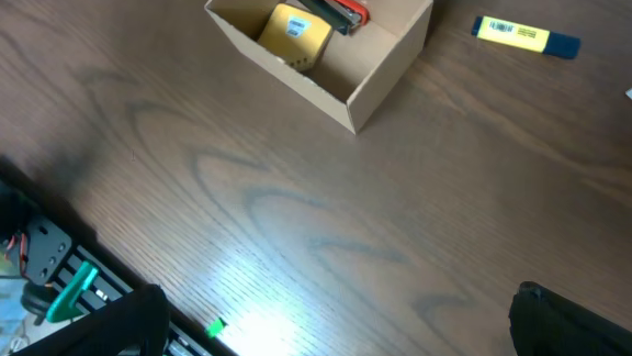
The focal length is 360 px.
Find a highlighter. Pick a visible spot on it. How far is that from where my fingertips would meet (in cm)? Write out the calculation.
Where the fingertips would meet: at (333, 312), depth: about 9.5 cm
Highlighter: at (537, 40), depth: about 40.1 cm
Forward = object depth - fingertip depth = 40.1 - 9.5 = 30.6 cm
Right of the fingertips: about 23.0 cm
Down from the fingertips: about -19.6 cm
Straight-line distance = sqrt(forward^2 + right^2 + down^2) = sqrt(30.6^2 + 23.0^2 + (-19.6)^2) = 43.0 cm
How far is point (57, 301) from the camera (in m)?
0.405
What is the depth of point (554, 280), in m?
0.376
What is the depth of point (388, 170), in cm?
41.8
